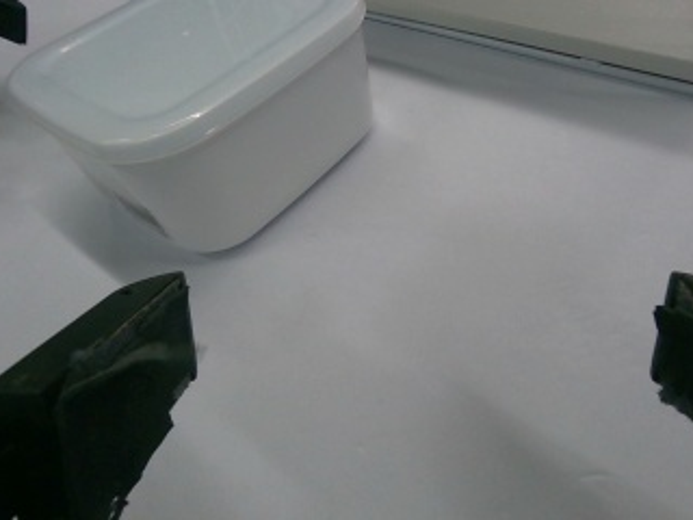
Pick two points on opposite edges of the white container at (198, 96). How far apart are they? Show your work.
True size ≈ 12.4 cm
Edge pixels: (44, 125), (367, 125)
Apparent size = 367 − 44 = 323 px
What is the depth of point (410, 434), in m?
0.141
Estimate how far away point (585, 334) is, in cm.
15.2
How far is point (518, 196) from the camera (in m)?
0.193
